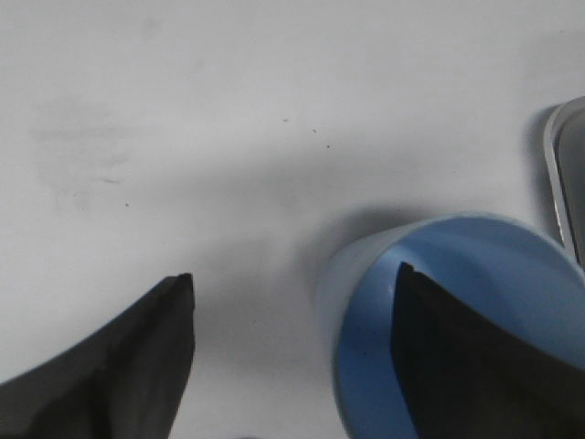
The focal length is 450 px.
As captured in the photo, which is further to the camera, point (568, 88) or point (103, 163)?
point (568, 88)

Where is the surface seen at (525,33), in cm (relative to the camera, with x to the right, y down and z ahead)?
(11.0, -7.8, 21.4)

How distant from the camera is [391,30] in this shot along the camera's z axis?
206 millimetres

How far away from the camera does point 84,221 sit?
0.186m

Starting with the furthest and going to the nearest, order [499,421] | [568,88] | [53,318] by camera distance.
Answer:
[568,88]
[53,318]
[499,421]

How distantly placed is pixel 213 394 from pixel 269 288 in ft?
0.160

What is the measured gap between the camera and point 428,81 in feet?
0.679

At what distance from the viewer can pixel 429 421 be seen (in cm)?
9.9

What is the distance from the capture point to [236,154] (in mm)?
195

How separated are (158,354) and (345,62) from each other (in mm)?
153

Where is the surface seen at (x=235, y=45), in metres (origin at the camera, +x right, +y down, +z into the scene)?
(-0.025, -0.068, 0.197)

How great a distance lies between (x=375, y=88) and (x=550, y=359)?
151 mm

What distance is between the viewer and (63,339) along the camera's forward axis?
182 millimetres

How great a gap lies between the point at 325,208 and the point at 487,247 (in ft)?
0.223

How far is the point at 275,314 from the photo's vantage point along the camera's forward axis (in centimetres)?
19.3

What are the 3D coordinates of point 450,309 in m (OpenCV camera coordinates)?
(0.033, 0.023, 0.096)

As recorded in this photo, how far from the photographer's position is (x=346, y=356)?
7.39 inches

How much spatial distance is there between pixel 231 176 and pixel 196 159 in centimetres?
1.7

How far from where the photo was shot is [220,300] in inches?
7.51

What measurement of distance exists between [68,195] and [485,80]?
0.628ft

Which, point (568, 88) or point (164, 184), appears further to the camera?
point (568, 88)

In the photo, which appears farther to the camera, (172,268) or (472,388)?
(172,268)

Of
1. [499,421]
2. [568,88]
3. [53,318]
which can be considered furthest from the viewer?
[568,88]
